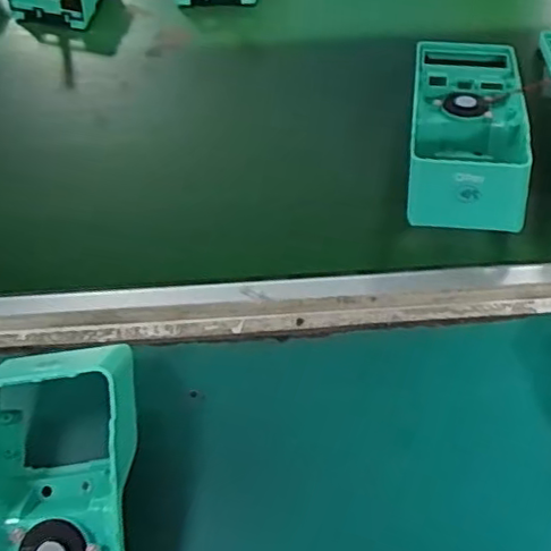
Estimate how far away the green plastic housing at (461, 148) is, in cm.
49.8
